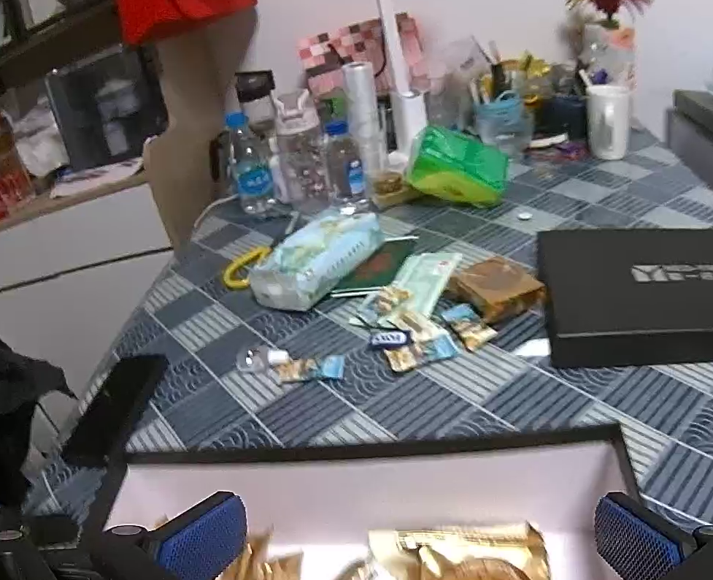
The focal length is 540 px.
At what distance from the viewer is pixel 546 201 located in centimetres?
76.5

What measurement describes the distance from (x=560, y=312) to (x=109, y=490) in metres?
0.403

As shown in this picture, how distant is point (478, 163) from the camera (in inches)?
30.11

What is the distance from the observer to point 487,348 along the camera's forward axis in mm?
515

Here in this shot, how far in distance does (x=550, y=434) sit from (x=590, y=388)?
193mm

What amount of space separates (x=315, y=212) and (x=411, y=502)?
0.608 metres

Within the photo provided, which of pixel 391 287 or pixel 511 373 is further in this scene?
pixel 391 287

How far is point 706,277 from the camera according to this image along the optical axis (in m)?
0.482

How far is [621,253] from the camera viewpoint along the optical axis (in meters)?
0.545

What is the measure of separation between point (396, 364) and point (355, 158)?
15.80 inches

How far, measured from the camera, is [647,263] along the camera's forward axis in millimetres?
521

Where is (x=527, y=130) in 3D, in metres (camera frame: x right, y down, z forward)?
(0.287, -0.282, 0.885)

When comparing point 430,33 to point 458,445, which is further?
point 430,33

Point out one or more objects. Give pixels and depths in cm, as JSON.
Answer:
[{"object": "tablecloth", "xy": [665, 411], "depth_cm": 40.2}]

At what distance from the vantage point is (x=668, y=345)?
43.6cm

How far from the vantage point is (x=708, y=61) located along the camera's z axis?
39.56 inches

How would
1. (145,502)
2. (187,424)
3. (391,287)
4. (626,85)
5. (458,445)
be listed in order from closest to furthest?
(458,445), (145,502), (187,424), (391,287), (626,85)

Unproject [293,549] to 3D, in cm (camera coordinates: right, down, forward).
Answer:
(-4.7, 17.8, 34.8)
